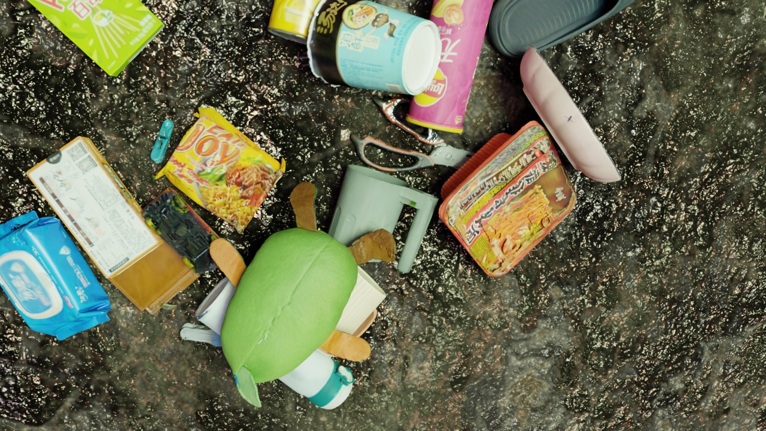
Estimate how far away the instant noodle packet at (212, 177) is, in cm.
66.6
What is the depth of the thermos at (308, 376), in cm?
71.9
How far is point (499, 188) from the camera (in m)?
0.666
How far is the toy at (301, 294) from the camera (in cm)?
63.9
